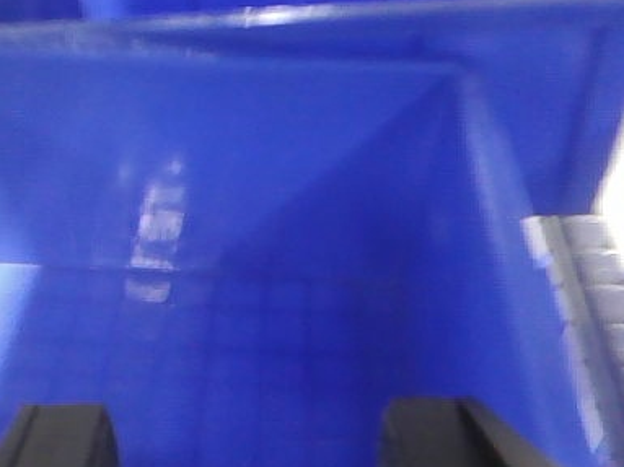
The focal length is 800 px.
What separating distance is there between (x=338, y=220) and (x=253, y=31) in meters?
0.14

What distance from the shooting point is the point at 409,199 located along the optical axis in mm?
506

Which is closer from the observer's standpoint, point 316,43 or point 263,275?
point 316,43

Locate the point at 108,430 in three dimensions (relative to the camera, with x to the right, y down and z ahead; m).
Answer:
(-0.028, 0.027, 0.109)

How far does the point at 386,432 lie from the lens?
4.43 inches

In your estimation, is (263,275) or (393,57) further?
(263,275)

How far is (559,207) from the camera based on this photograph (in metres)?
0.58

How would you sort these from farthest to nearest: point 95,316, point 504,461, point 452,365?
point 95,316
point 452,365
point 504,461

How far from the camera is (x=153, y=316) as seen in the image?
0.53 meters

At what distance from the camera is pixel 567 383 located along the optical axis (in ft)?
0.98

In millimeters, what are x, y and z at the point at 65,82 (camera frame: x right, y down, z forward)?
(-142, -88, 455)

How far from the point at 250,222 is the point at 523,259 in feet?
0.70

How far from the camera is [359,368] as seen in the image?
20.21 inches

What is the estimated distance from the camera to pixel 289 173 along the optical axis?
1.624 feet

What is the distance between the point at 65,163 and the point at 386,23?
0.21m

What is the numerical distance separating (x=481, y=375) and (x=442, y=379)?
0.235ft

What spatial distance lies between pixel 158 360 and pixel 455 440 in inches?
16.48

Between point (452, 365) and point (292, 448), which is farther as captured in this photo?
point (292, 448)

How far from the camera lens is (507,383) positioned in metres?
0.32

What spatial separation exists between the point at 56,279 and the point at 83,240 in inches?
1.55

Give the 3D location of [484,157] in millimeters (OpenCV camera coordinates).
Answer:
(84, -37, 405)

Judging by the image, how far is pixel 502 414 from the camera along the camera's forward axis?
32.4 centimetres

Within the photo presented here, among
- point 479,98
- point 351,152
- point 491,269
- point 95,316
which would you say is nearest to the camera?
point 491,269
